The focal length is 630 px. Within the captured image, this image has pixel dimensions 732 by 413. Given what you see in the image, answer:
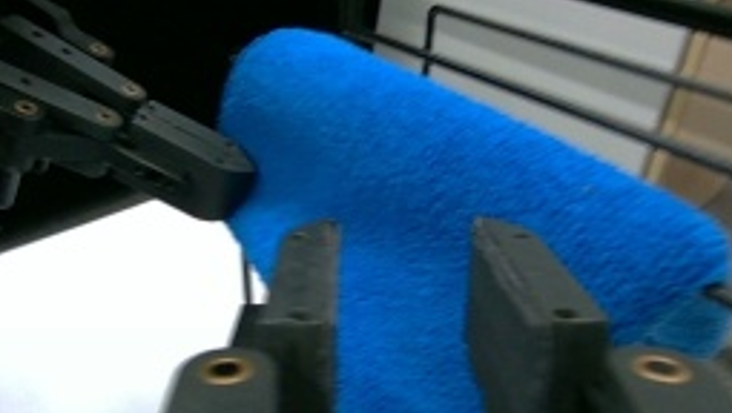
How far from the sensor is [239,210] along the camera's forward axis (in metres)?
0.21

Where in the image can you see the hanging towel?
[460,216]

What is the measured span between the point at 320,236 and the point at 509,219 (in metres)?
0.06

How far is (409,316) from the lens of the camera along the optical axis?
147 mm

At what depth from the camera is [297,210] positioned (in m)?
0.19

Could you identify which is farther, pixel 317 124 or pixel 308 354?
pixel 317 124

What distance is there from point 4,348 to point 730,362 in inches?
53.50

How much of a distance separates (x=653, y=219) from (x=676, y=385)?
63 millimetres

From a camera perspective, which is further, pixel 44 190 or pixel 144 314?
pixel 44 190

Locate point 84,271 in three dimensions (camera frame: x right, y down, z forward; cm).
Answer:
(-24.0, 5.5, 52.4)

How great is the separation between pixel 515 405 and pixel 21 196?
1.68m

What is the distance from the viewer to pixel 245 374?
0.07 metres

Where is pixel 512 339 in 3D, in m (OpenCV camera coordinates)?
(0.018, 0.017, 0.078)

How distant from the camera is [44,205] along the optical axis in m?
1.57

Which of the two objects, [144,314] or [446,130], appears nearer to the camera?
[446,130]

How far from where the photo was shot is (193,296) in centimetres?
50.2

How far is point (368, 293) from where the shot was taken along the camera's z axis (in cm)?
15.7

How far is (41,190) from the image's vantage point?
1.55m
